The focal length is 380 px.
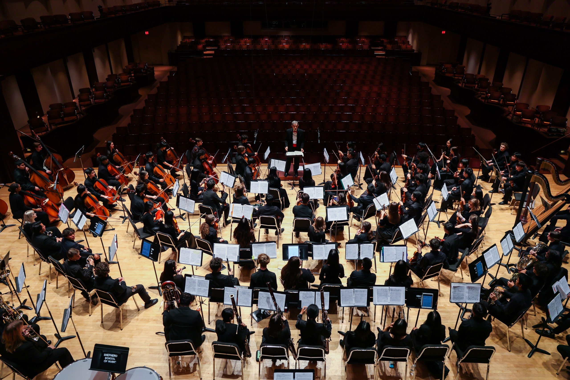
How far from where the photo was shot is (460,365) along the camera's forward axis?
5.39 meters

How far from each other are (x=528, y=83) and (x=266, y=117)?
10560 mm

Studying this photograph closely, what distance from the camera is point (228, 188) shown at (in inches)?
402

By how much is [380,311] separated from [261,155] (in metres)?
6.97

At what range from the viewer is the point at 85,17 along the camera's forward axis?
45.5ft

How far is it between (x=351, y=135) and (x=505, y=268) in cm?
599

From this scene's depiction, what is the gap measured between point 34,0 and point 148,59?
384 inches

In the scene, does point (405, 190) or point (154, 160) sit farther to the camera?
point (154, 160)

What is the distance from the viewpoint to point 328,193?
29.7 feet

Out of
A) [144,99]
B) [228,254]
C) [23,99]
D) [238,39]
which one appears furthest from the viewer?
[238,39]

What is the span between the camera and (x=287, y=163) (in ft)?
34.6

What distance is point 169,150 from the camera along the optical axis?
10.6 m

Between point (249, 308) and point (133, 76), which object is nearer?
point (249, 308)

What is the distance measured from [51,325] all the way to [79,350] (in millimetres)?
814

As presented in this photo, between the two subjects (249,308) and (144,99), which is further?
(144,99)

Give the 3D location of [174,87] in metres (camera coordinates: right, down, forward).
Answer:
(-4.09, -3.82, 14.27)

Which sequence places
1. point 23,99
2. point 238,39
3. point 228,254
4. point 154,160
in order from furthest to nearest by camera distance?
1. point 238,39
2. point 23,99
3. point 154,160
4. point 228,254

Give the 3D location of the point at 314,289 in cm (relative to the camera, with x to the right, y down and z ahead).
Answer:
(44, 146, 566)

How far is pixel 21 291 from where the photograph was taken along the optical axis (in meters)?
6.55

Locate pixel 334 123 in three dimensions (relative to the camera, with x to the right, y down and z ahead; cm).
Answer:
(158, -211, 1215)

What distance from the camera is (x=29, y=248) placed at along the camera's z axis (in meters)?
8.01

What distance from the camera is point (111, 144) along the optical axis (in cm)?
1001

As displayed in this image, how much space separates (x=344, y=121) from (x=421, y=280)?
6.94 meters
